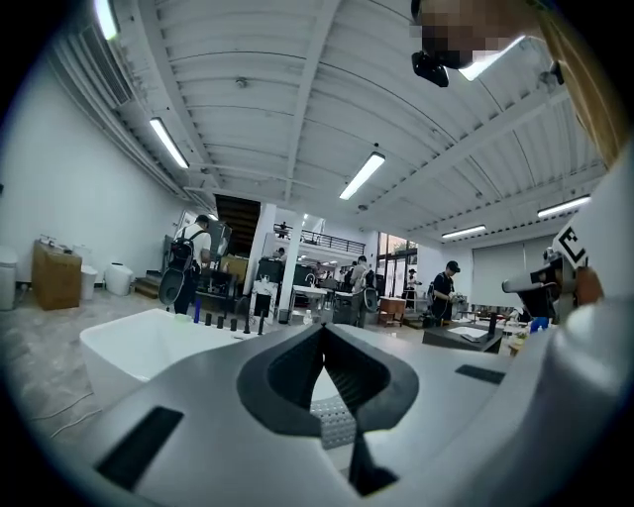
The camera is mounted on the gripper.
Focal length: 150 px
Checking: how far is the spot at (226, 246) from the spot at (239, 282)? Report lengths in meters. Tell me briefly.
Approximately 1.08 meters.
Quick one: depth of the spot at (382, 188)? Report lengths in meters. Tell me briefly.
The depth is 2.55 meters.
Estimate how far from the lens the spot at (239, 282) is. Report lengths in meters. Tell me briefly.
Its depth is about 2.92 meters.
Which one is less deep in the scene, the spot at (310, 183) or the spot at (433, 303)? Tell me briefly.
The nearer one is the spot at (433, 303).
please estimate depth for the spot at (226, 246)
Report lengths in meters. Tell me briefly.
The depth is 3.35 meters.
